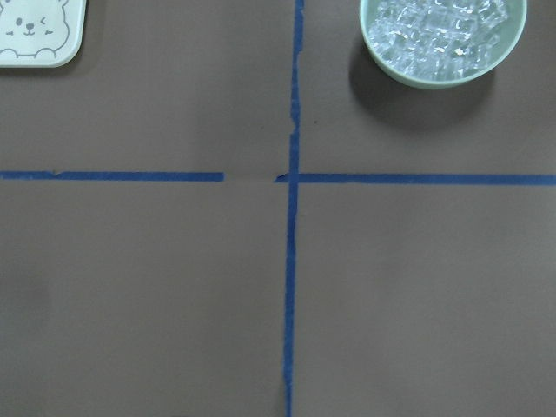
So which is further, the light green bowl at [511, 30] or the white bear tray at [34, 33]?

The white bear tray

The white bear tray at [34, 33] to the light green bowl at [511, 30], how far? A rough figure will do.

493 millimeters

